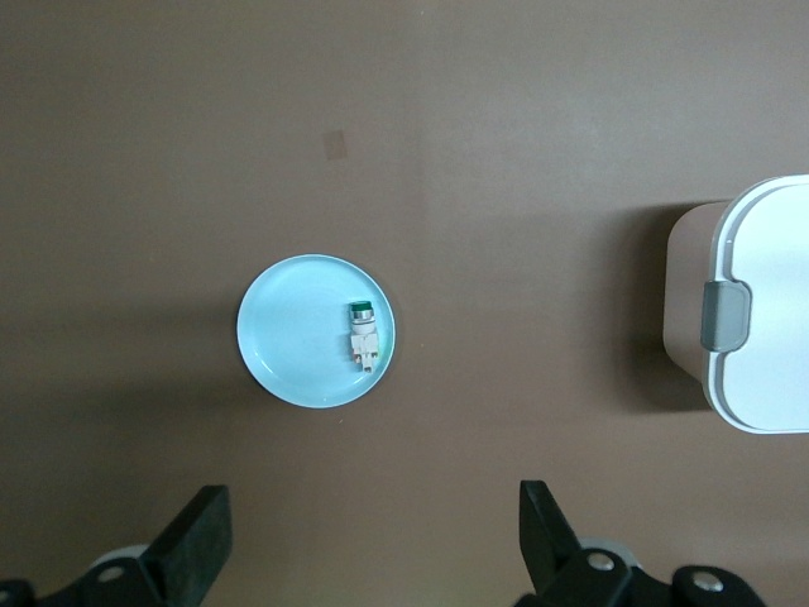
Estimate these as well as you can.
TCP approach distance the grey latch seen at 726,300: 273 millimeters
the grey latch seen at 726,300 lateral offset from jaws: right by 292 millimeters
horizontal and vertical TCP correction for the blue plate seen at 293,328: left by 127 millimeters / up by 3 millimeters
axial distance tip to the blue plate seen at 293,328: 420 millimeters
